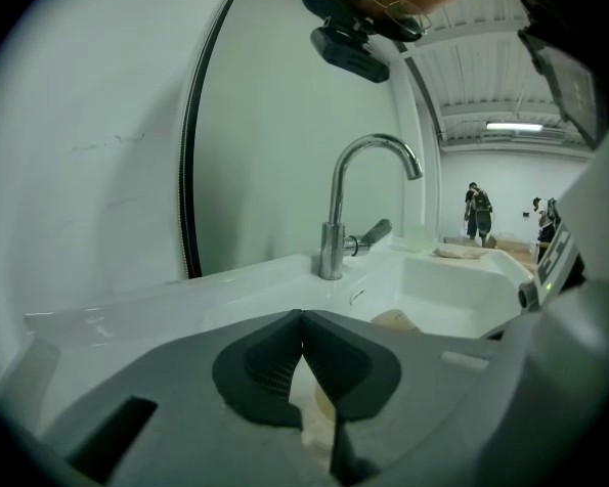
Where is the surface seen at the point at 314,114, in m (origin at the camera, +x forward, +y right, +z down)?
(0.461, 0.040, -0.474)

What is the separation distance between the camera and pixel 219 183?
31.6 cm

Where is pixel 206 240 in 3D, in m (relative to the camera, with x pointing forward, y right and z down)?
(0.315, -0.223, -0.004)

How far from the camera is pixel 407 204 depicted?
3.994ft

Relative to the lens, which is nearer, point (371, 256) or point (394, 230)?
point (371, 256)

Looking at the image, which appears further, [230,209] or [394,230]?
[394,230]

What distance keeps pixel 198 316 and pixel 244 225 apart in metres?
0.248

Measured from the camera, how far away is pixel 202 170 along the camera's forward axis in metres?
0.285

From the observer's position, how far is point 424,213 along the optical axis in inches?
47.93

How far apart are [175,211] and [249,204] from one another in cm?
17.3

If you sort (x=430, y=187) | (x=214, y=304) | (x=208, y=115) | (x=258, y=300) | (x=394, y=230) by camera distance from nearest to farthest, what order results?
(x=214, y=304) → (x=258, y=300) → (x=208, y=115) → (x=394, y=230) → (x=430, y=187)

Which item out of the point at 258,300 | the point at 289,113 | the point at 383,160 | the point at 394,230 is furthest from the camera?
the point at 394,230

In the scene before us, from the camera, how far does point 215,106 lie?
0.866 feet

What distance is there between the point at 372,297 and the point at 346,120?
0.738 meters

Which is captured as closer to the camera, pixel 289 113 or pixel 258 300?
pixel 258 300

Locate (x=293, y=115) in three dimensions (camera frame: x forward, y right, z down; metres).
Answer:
(0.407, -0.035, -0.415)

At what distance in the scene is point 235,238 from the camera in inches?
14.23

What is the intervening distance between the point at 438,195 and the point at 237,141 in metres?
3.194

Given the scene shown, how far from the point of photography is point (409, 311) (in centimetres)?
37.2

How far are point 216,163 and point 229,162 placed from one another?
1.28 inches

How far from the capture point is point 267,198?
40.5 centimetres

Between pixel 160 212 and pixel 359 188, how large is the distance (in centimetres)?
75.8

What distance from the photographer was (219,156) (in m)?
0.303
